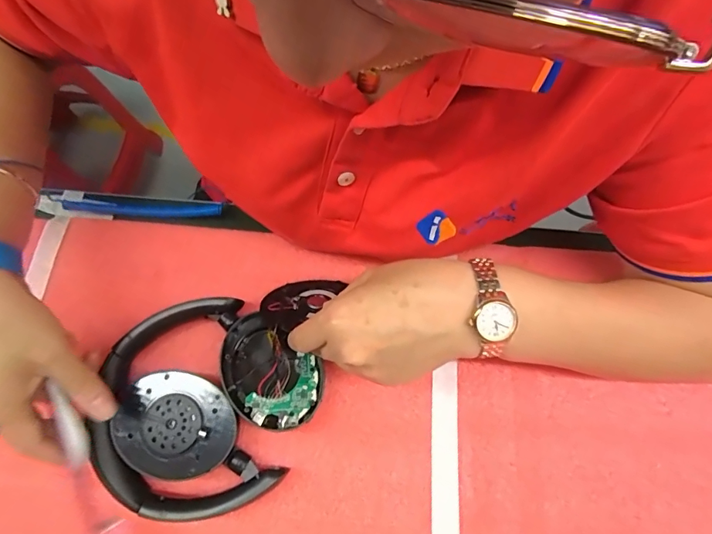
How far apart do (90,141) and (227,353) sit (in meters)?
0.94

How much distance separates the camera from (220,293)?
38.4 centimetres

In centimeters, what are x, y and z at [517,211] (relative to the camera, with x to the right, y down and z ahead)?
(10.9, -3.8, 29.4)

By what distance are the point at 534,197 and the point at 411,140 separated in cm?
8.8

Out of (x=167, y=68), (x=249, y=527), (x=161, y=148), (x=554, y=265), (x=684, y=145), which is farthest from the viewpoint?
(x=161, y=148)

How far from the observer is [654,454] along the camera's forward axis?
33.4cm

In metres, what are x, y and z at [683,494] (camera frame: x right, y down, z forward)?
(0.238, 0.165, 0.323)

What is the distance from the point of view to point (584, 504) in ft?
1.05

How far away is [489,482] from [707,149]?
10.03 inches

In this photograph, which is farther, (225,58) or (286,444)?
(286,444)

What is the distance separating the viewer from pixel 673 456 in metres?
0.33

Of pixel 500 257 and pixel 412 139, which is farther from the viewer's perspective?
pixel 500 257

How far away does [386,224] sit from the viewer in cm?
30.9

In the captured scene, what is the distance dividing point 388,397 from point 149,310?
21.7 cm

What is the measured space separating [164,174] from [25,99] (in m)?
1.01

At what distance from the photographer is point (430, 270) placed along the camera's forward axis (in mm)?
255

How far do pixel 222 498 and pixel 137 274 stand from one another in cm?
19.9

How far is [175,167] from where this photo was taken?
133.5cm

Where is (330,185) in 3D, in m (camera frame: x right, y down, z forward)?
(-0.018, -0.056, 0.298)

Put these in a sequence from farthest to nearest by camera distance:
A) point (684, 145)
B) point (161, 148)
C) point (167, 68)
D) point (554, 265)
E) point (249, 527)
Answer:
point (161, 148) > point (554, 265) > point (249, 527) > point (167, 68) > point (684, 145)

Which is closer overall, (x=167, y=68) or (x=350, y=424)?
(x=167, y=68)

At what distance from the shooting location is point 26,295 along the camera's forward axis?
0.28 m

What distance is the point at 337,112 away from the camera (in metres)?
0.25
